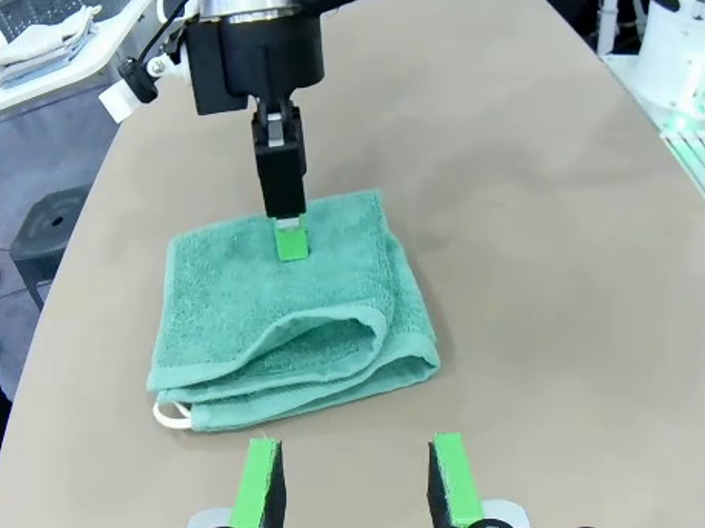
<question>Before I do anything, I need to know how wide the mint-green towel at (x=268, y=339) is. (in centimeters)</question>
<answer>Something like 18.8 cm.</answer>
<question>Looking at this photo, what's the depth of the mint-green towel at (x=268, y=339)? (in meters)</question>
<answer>The mint-green towel at (x=268, y=339) sits about 0.349 m away.</answer>
